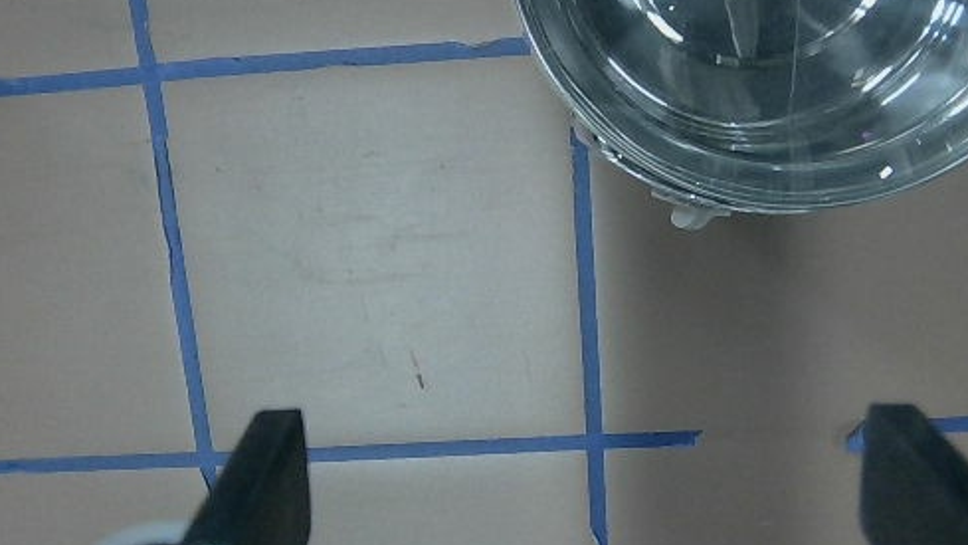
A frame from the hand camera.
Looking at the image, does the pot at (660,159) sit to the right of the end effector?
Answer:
yes
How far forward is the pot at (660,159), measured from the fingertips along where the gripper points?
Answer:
23.1cm.
